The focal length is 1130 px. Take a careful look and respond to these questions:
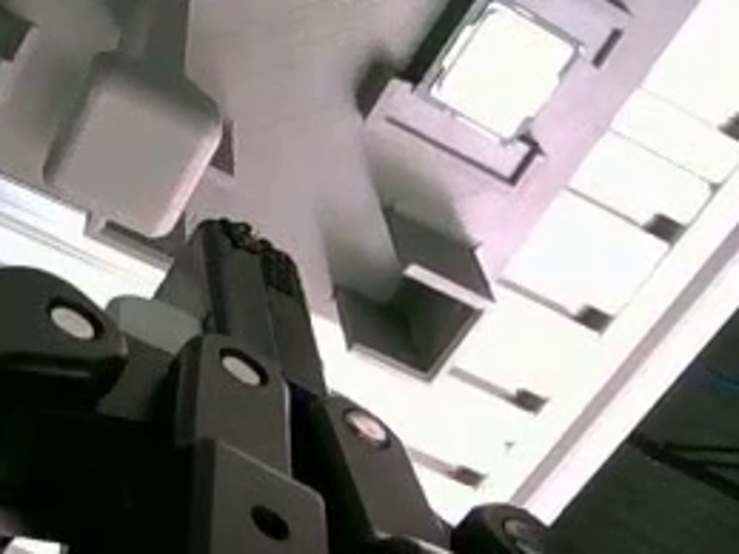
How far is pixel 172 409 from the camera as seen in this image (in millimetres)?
113

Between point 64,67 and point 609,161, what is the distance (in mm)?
183

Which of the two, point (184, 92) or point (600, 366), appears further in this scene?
point (600, 366)

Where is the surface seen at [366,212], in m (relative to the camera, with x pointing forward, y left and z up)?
(0.392, 0.002, 0.021)

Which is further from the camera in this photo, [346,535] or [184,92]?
[184,92]

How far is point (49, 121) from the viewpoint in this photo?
1.184 ft

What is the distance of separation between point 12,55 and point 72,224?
0.084 meters

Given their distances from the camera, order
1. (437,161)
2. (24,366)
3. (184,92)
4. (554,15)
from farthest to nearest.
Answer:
(437,161)
(554,15)
(184,92)
(24,366)

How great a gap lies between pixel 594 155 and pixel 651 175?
0.022m

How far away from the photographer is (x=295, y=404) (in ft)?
0.431

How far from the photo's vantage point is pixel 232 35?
14.03 inches

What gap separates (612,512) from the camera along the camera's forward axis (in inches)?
61.52

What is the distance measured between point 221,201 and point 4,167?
0.242 ft

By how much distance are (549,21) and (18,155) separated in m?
0.171

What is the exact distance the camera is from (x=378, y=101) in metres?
0.361

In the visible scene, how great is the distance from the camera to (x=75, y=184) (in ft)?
0.736

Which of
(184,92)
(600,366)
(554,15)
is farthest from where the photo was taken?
(600,366)

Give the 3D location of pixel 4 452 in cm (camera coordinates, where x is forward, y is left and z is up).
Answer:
(10.7, 3.6, -1.7)

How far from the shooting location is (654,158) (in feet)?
1.326

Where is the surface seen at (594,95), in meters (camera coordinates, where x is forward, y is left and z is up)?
(0.380, -0.068, 0.056)

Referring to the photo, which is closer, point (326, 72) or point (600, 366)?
point (326, 72)

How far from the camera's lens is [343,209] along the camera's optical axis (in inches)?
15.39
